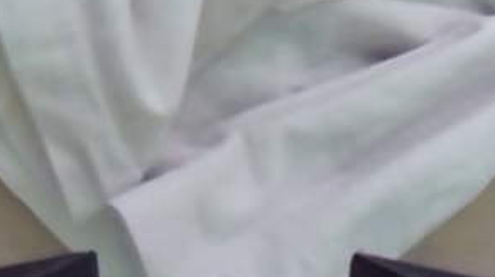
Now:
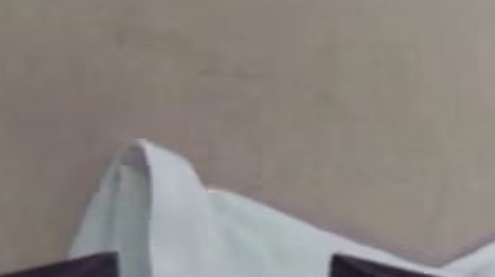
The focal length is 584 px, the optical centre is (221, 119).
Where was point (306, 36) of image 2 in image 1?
out of view
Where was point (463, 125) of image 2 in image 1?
out of view
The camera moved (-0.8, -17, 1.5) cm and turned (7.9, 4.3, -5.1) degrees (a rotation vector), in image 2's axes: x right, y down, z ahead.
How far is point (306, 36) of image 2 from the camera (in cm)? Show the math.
Match in image 1: out of view, so can't triangulate
Depth ≈ 20.0 cm
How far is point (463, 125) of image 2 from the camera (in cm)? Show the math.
Match in image 1: out of view, so can't triangulate
Depth ≈ 23.1 cm
